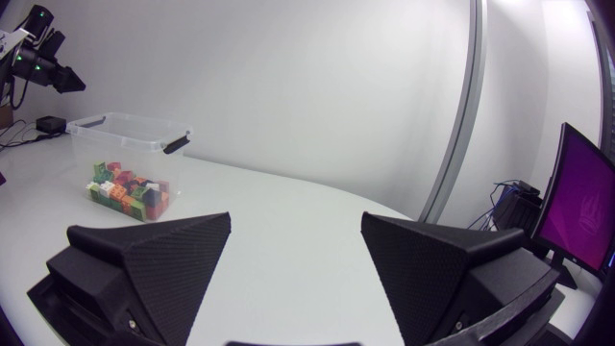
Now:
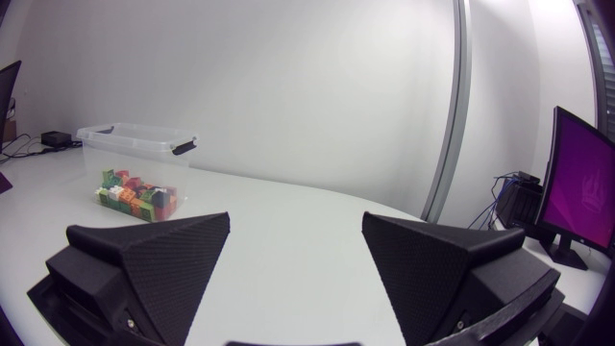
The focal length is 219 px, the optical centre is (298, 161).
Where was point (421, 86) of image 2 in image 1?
[429, 85]
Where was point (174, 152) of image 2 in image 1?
[165, 151]
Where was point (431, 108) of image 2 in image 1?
[438, 107]
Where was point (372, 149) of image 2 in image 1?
[374, 146]
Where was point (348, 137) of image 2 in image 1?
[350, 133]
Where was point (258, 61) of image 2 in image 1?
[260, 49]
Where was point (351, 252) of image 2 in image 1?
[347, 258]
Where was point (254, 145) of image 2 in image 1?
[252, 136]
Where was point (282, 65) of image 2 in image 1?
[286, 54]
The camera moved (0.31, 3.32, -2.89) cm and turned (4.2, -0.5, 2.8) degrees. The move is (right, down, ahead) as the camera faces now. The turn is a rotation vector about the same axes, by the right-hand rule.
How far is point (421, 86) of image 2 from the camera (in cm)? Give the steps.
Same point in image 1: (429, 85)
Lens distortion: too large to triangulate
Depth ≈ 76.9 cm
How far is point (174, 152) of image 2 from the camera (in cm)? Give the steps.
Same point in image 1: (165, 151)
Lens distortion: too large to triangulate
Depth ≈ 35.9 cm
